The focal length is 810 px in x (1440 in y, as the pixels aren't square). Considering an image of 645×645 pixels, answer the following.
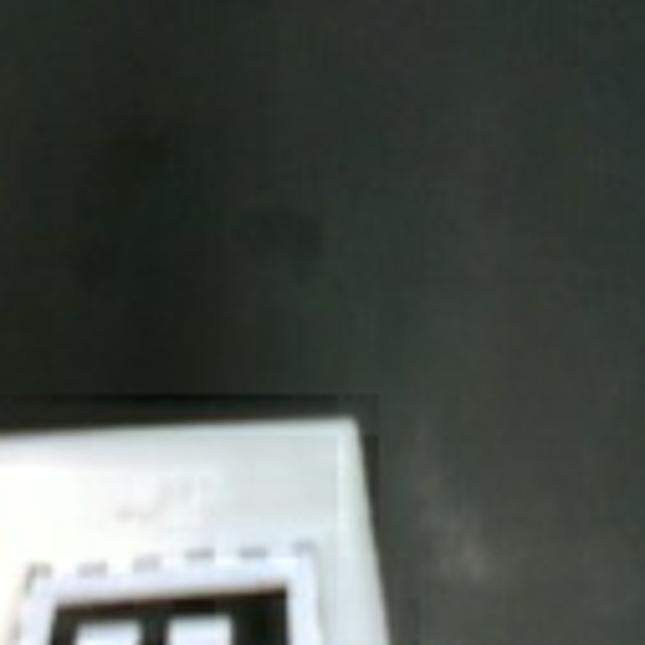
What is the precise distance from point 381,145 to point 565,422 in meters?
0.04

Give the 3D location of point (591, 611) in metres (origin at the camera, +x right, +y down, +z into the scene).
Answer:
(0.051, 0.031, 0.158)

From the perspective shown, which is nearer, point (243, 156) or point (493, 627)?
point (243, 156)

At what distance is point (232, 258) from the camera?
0.14m

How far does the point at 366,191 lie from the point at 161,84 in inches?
1.39

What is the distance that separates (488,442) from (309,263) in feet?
0.12

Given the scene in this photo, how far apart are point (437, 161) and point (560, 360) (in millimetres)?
31

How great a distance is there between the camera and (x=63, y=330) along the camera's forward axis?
0.14m

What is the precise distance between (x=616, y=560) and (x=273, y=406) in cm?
6.7

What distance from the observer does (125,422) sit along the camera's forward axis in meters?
0.14

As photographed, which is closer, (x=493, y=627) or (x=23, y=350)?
(x=23, y=350)

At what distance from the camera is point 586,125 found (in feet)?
0.46

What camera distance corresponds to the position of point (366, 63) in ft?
0.43

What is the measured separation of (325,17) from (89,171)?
1.61 inches

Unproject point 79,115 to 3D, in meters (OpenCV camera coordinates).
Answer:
(-0.039, -0.019, 0.128)

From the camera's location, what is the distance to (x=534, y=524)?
0.15 metres

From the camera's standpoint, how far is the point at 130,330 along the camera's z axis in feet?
0.45

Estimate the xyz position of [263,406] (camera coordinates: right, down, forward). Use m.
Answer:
(-0.010, 0.008, 0.142)

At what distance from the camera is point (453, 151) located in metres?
0.14

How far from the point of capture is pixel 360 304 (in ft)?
0.46
